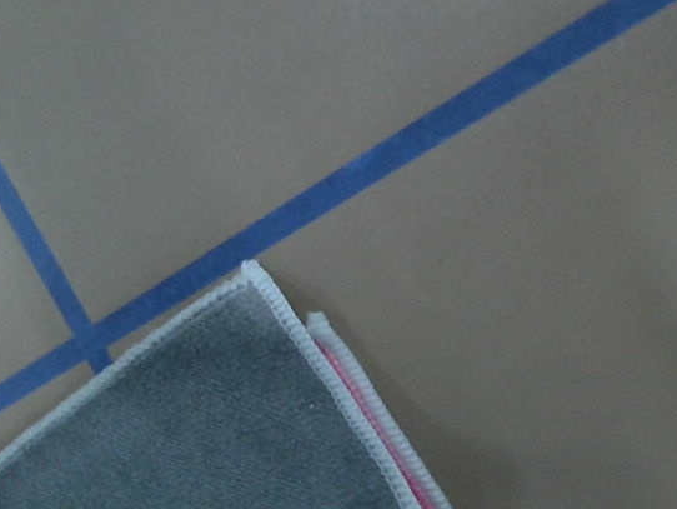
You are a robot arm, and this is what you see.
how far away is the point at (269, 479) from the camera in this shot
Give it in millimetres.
204 mm.
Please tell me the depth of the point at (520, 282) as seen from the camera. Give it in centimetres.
17.8 cm.
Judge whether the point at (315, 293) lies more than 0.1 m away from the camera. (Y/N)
Y.
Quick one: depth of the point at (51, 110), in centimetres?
21.1 cm.
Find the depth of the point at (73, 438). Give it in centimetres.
22.4 cm.
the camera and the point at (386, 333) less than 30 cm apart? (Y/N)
Y.
